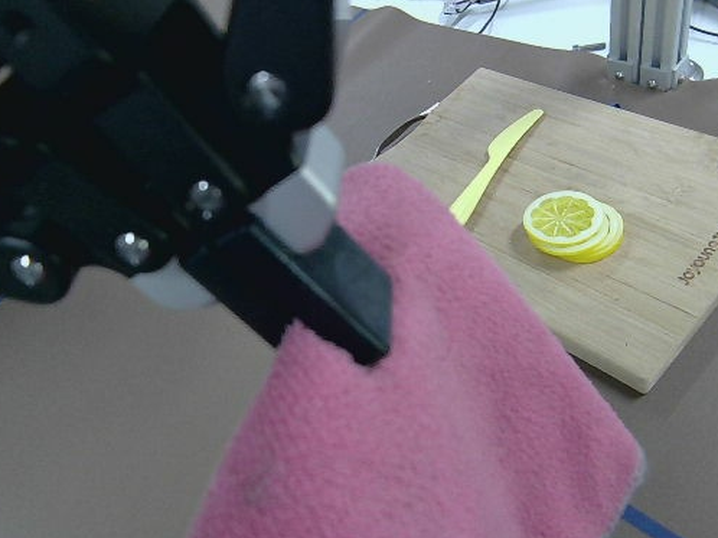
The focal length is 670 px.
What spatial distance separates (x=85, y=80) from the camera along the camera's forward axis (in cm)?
9.1

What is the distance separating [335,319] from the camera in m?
0.12

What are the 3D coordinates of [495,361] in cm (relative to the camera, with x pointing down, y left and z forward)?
(2.3, -3.5, 16.9)

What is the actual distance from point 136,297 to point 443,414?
1.805ft

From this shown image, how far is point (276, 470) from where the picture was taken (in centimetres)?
12.0

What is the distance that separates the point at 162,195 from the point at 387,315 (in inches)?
2.05

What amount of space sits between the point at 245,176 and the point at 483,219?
48.1 centimetres

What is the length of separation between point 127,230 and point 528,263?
451mm

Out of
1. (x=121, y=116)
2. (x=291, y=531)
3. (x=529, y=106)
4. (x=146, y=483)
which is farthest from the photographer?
(x=529, y=106)

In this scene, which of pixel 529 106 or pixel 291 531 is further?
pixel 529 106

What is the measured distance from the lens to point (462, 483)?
0.14 metres

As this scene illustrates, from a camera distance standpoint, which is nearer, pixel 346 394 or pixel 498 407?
pixel 346 394

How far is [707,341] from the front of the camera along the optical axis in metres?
0.46

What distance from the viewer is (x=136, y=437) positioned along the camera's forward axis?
0.53 m

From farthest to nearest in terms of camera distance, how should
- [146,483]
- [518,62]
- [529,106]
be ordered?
[518,62] → [529,106] → [146,483]

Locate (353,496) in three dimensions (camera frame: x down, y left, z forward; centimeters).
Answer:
(4.2, 0.1, 12.3)

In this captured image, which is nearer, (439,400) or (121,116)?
(121,116)

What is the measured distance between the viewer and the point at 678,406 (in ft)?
1.43

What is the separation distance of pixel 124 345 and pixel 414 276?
1.663 ft

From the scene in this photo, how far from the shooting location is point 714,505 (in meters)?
0.39

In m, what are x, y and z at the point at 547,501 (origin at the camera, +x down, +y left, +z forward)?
(0.062, -0.050, 0.178)

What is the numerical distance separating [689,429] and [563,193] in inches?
8.04

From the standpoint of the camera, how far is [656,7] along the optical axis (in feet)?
1.93
